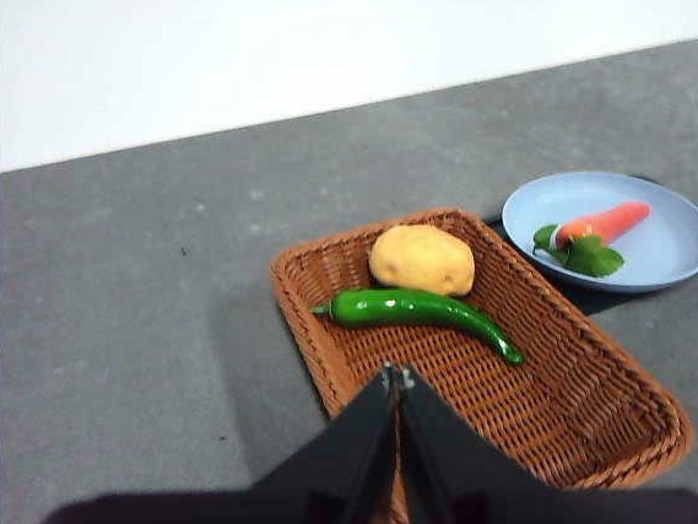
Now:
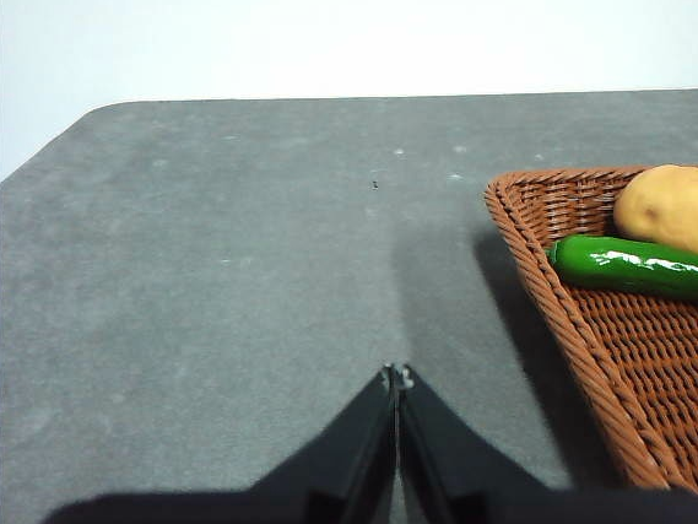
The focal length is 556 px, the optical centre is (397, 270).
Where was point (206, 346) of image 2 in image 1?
[65, 459]
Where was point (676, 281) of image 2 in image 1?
[413, 315]
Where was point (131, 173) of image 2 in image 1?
out of view
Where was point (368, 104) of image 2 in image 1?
[163, 152]
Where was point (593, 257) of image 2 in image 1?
[357, 306]
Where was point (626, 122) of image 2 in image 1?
[392, 137]
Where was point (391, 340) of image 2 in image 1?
[219, 411]
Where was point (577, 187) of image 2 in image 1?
[341, 248]
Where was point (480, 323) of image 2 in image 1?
[286, 376]
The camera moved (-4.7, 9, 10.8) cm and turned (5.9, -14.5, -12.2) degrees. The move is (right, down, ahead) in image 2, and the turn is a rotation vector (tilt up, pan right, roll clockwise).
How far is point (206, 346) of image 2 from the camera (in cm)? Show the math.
In image 1: (65, 459)
Lens distortion: small
With the camera's turn undone = (65, 459) rotated by (-5.9, 14.5, 12.2) degrees = (192, 444)
Parallax in y = 444 - 346 = 98 px
Pixels from centre = 444 - 270 = 174 px
Depth = (focal length * move down - pixels from centre * move ahead) / parallax = (556 * 9 - 174 * 10.8) / 98 = (5004 - 1879.2) / 98 = 3124.8 / 98 = 31.9 cm
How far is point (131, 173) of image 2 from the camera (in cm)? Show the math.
In image 1: out of view, so can't triangulate
Depth ≈ 51.7 cm
